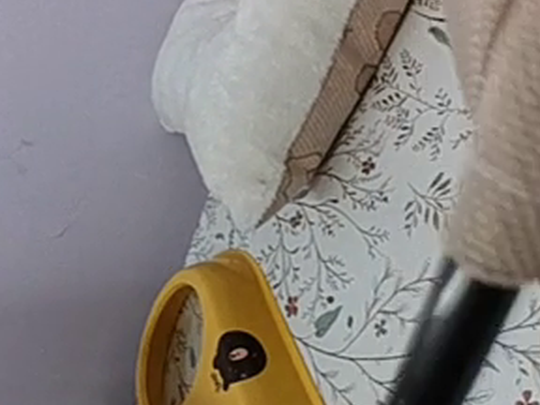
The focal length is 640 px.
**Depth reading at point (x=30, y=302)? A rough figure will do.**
The camera is 718 millimeters from point (x=30, y=302).

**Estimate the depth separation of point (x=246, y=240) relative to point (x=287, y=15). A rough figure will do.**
163 millimeters behind.

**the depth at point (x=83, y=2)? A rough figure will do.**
Roughly 685 millimeters.

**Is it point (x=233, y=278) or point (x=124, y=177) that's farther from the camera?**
Point (x=124, y=177) lies farther out.

